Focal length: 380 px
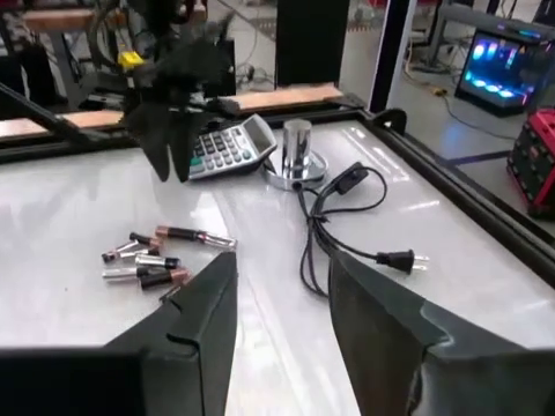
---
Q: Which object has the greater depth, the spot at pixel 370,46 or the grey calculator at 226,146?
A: spot at pixel 370,46
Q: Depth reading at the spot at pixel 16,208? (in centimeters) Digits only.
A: 48.1
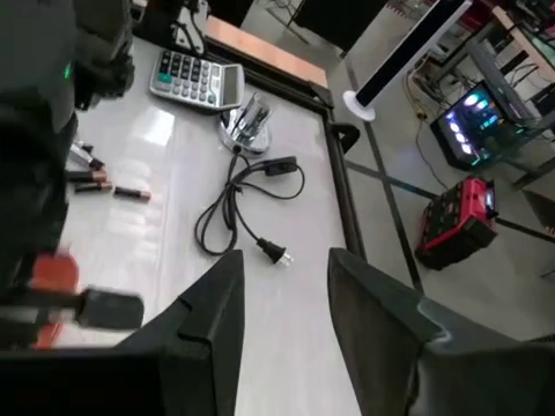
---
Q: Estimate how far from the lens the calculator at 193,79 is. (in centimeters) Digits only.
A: 60.4
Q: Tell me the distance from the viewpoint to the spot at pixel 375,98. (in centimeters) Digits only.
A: 279.1
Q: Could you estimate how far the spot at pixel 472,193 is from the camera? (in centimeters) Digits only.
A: 209.5
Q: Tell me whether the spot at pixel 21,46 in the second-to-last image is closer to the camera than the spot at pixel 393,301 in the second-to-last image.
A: no
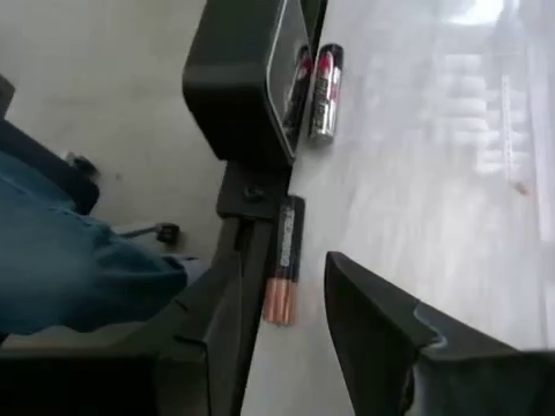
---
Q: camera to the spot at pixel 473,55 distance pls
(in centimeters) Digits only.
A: 14.6
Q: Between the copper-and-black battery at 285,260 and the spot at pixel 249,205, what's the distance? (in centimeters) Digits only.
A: 2.4
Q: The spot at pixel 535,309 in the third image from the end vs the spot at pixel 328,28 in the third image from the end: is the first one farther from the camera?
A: no
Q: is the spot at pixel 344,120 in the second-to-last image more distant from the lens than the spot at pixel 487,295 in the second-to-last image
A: yes
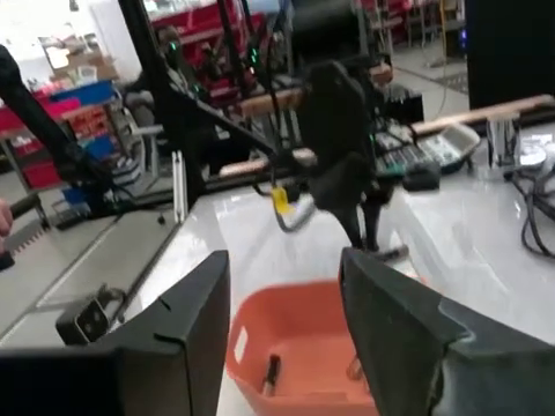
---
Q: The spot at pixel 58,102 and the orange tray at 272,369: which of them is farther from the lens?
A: spot at pixel 58,102
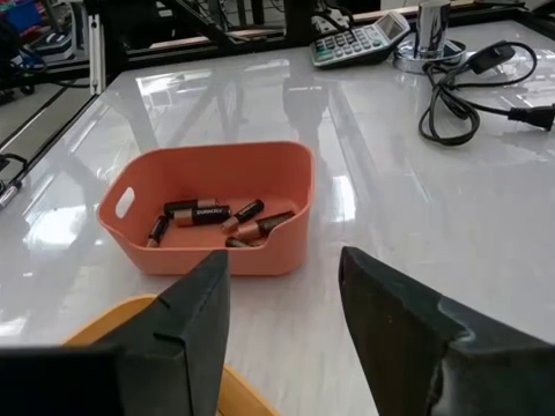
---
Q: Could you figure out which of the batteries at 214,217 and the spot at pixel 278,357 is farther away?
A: batteries at 214,217
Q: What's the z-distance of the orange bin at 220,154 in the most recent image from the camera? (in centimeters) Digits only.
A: 31.3
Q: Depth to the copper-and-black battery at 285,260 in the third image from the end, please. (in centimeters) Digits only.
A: 12.5
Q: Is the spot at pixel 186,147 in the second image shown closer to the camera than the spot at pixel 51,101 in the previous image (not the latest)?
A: yes
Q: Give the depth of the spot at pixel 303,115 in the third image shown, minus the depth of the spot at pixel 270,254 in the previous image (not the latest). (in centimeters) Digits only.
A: -35.9
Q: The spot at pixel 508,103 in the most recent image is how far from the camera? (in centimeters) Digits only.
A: 43.1
